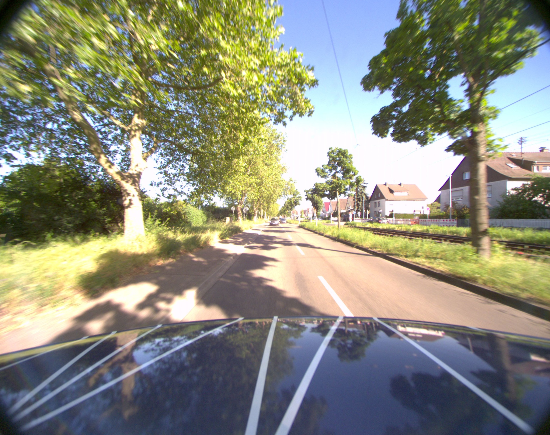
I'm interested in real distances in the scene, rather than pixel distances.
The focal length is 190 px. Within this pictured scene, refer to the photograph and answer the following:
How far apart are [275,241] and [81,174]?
1187cm

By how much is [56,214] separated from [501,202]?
3900 centimetres

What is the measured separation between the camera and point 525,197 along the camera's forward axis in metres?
21.3

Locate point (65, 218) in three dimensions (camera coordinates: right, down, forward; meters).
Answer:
(-9.97, -0.06, 9.14)

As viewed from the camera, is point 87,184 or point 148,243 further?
point 87,184

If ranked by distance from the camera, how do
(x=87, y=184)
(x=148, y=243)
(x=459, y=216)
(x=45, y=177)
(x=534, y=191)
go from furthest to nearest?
(x=459, y=216), (x=534, y=191), (x=87, y=184), (x=45, y=177), (x=148, y=243)

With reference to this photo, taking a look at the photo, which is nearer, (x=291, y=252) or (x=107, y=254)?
(x=107, y=254)

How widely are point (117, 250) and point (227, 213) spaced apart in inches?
1509

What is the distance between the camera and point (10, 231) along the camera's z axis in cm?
843

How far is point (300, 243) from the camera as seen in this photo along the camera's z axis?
12.5 metres

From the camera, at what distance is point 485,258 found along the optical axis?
4885 millimetres

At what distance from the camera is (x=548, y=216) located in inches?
817

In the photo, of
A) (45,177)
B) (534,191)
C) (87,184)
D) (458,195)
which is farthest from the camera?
(458,195)

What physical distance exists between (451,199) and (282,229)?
30708 mm

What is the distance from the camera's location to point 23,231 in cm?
843

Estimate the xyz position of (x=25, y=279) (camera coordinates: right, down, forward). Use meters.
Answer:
(-4.77, 1.13, 3.68)

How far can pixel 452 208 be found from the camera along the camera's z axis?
97.1 ft

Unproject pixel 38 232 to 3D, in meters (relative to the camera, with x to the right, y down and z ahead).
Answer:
(-10.67, 0.59, 8.67)

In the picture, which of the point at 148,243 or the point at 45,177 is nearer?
the point at 148,243

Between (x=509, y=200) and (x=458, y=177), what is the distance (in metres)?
11.6

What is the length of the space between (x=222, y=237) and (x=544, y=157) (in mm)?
48540

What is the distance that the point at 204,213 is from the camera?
26.8 metres

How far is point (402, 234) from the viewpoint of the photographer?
60.3 feet
